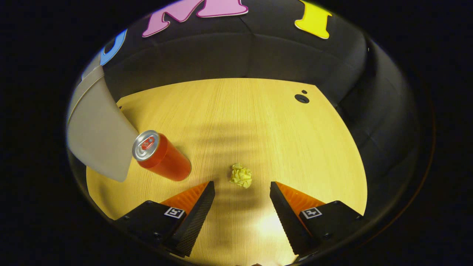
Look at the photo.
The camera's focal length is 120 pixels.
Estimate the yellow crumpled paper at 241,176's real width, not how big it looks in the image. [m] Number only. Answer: 0.036
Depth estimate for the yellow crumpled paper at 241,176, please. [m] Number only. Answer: 0.177
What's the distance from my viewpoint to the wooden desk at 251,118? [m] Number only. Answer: 0.284
